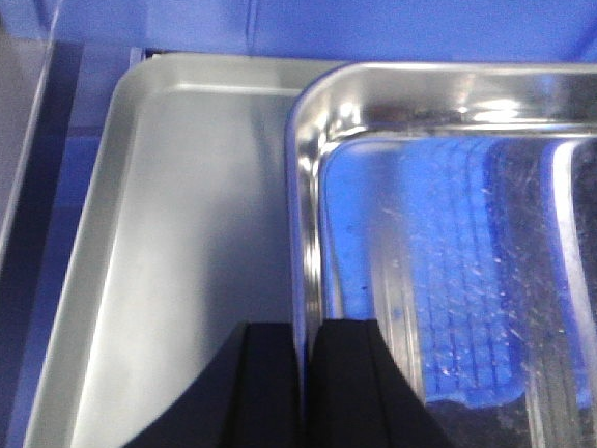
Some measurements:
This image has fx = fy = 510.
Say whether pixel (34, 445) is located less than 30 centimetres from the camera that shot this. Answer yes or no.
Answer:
yes
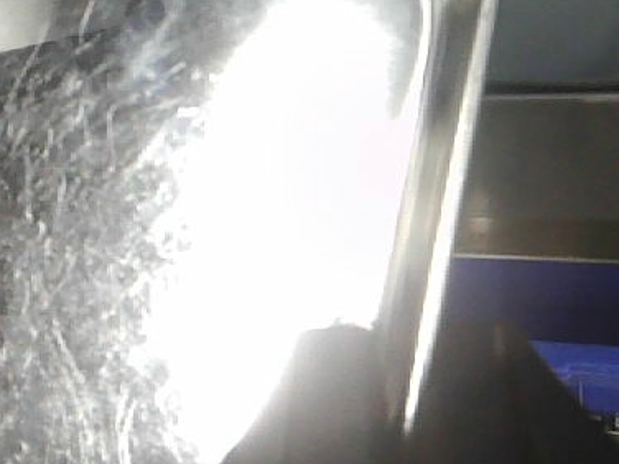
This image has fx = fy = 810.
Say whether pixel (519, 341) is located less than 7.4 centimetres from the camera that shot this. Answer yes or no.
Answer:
no
